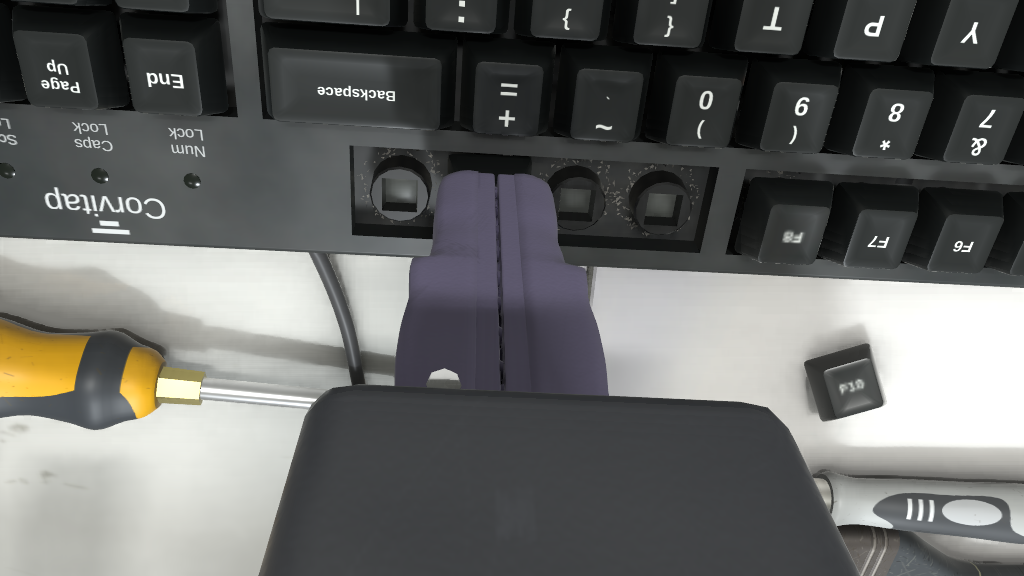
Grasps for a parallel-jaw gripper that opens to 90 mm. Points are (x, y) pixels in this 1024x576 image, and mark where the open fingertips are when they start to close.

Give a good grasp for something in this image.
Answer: [[770, 412], [910, 338]]

